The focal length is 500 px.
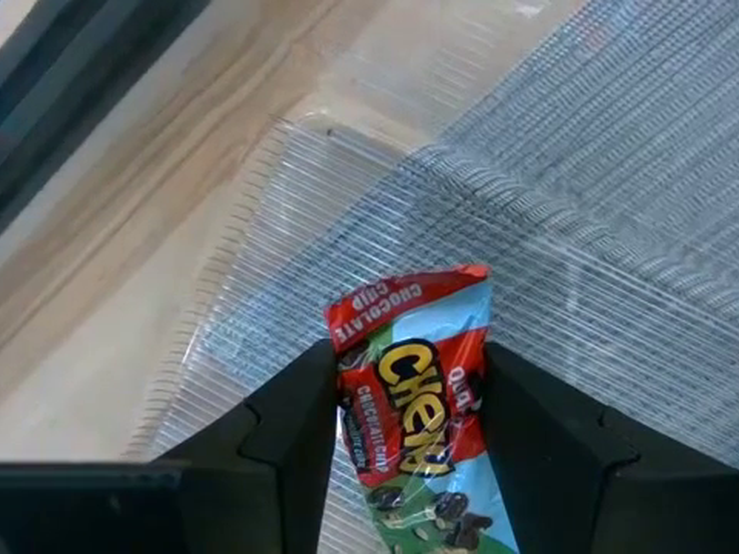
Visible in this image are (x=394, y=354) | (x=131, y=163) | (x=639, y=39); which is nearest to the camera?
(x=394, y=354)

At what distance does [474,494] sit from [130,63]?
0.139 meters

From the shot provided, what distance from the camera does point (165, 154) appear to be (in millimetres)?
139

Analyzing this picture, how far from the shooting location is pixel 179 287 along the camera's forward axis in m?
0.143

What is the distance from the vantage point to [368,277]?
134 millimetres

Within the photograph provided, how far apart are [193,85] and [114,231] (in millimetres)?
47

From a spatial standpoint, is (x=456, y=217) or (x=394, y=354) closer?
(x=394, y=354)

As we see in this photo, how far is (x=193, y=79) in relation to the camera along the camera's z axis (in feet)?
0.443

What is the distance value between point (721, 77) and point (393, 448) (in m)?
0.115

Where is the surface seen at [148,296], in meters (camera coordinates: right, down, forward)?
(-0.064, 0.006, 0.145)

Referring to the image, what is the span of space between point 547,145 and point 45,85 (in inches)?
5.23

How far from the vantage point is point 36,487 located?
1.33 inches

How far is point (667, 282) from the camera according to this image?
125mm

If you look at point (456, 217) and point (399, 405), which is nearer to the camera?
point (399, 405)

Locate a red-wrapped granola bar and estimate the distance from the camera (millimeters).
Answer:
(411, 403), 96 millimeters

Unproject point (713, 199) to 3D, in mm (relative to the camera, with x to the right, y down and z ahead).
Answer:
(84, -19, 121)

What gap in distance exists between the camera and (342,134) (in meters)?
0.131

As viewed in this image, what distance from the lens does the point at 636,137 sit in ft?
0.399
